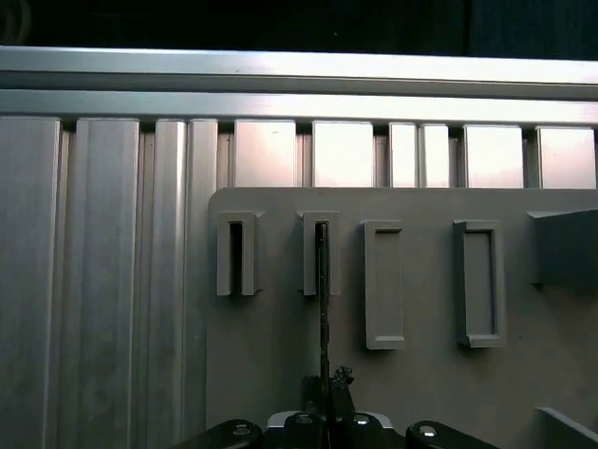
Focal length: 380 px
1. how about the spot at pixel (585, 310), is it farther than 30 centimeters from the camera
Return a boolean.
false
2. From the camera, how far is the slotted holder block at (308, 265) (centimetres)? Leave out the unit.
16.8
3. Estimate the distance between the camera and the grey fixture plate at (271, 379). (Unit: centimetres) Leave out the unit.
17.6
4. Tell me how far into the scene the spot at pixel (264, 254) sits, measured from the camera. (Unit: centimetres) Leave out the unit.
18.0
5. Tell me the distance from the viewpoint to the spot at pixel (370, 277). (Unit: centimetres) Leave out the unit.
16.9
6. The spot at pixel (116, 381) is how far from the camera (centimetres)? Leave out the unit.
17.7
